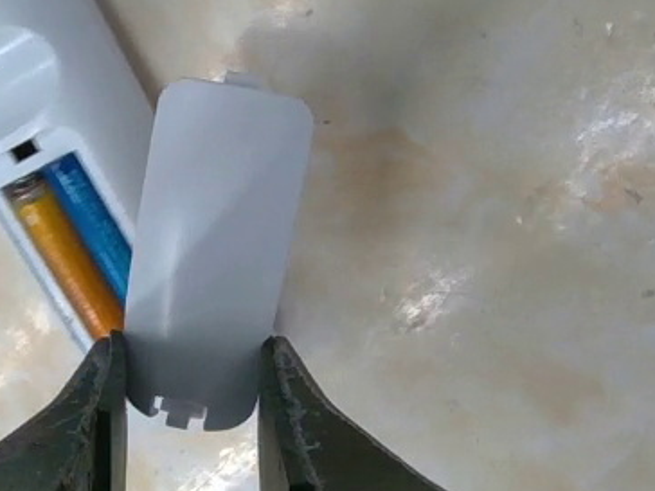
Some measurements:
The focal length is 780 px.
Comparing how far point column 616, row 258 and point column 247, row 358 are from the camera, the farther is point column 616, row 258.
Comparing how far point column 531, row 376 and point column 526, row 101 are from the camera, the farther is point column 531, row 376.
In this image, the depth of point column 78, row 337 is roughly 16.9 cm.
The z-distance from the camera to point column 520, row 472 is 19.0 cm.
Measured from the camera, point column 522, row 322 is 17.3 cm away.
